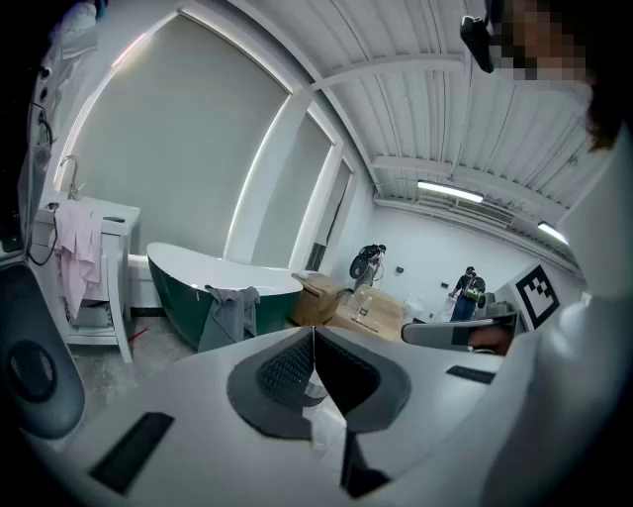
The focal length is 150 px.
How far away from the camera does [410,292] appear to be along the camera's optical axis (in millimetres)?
2986

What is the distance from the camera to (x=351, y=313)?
4.059 ft

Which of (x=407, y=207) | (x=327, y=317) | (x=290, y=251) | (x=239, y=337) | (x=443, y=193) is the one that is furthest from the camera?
(x=407, y=207)

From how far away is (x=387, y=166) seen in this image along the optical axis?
2.278m

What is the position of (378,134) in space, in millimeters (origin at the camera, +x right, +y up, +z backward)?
(1023, 1879, -1849)

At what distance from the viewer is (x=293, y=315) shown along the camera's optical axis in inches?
60.20

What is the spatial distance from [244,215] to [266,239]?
0.462m

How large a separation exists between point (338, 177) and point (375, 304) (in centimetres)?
216.1

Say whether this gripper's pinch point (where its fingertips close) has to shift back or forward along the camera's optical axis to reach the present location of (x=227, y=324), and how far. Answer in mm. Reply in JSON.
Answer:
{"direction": "forward", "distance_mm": 473}

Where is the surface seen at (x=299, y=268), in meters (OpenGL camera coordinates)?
(-0.193, -0.208, -2.070)

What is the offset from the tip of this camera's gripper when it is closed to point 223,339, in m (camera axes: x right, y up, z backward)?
(-0.420, -0.338, -0.459)

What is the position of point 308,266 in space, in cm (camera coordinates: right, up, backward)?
(-9.0, -23.8, -273.6)

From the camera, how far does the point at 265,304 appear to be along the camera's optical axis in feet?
2.859

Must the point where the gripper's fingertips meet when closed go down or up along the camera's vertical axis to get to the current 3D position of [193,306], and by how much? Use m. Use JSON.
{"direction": "down", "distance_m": 0.173}

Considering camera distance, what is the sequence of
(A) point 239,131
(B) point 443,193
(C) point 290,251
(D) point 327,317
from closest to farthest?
(A) point 239,131
(D) point 327,317
(C) point 290,251
(B) point 443,193

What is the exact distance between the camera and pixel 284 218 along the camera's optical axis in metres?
1.809

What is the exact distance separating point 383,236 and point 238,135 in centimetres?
351.2

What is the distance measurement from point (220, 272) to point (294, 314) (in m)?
0.853

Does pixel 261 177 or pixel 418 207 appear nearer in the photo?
pixel 261 177

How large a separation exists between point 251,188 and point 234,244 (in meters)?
0.543

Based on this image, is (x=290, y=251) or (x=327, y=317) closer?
(x=327, y=317)

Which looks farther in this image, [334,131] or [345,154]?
[345,154]

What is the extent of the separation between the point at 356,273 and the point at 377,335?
5.617 ft

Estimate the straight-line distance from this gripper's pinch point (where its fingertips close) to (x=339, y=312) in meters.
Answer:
1.234

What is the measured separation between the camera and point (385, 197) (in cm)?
355.3

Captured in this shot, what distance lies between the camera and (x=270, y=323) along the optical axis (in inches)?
41.02

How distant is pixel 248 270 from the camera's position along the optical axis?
1398mm
